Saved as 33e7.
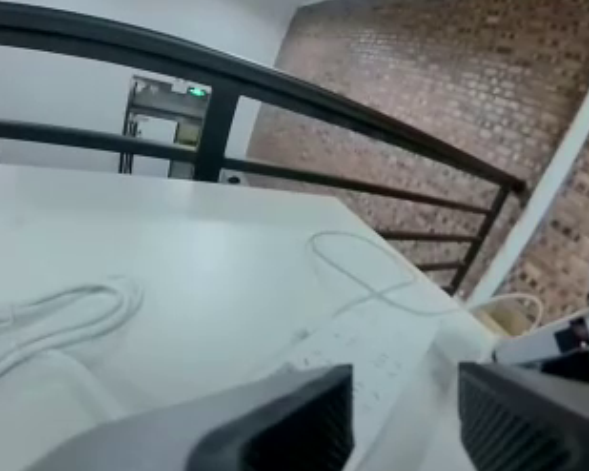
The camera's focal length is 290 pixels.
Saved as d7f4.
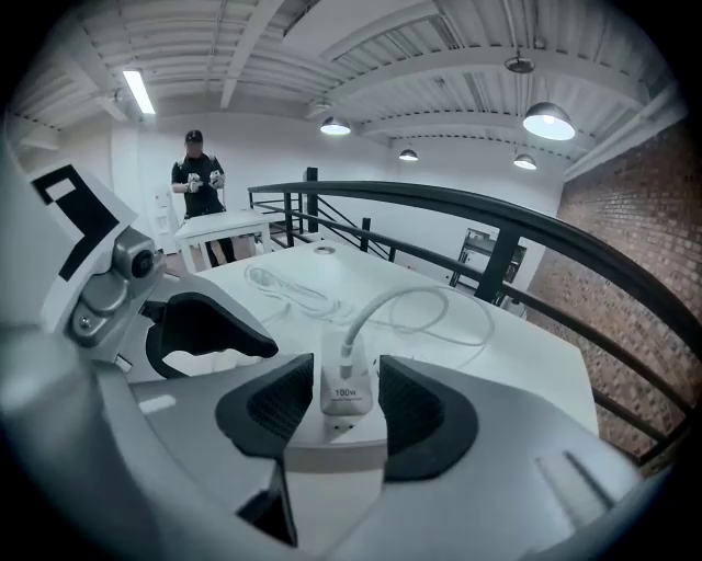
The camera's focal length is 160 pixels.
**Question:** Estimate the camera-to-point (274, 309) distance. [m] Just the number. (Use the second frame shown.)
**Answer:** 0.26

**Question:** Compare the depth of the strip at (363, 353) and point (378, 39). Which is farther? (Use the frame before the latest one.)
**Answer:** point (378, 39)

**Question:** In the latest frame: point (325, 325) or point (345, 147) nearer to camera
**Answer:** point (325, 325)

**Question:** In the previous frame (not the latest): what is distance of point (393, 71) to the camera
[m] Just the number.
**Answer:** 2.35

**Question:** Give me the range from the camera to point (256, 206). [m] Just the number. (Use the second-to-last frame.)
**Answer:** 0.52

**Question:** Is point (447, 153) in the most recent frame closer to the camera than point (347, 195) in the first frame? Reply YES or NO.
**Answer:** NO.

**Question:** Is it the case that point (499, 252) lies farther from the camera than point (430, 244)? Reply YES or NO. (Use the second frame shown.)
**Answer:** NO.

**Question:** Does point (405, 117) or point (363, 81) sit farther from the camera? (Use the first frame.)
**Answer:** point (363, 81)

